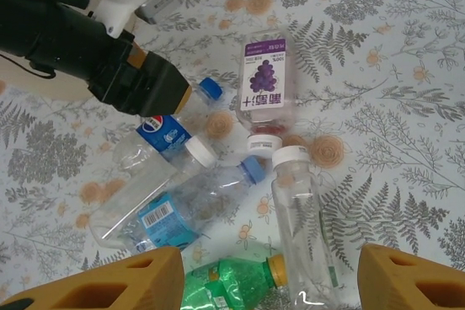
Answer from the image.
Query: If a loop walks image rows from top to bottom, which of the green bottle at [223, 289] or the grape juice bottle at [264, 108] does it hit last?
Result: the green bottle
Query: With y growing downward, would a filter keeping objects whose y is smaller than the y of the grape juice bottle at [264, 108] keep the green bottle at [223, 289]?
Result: no
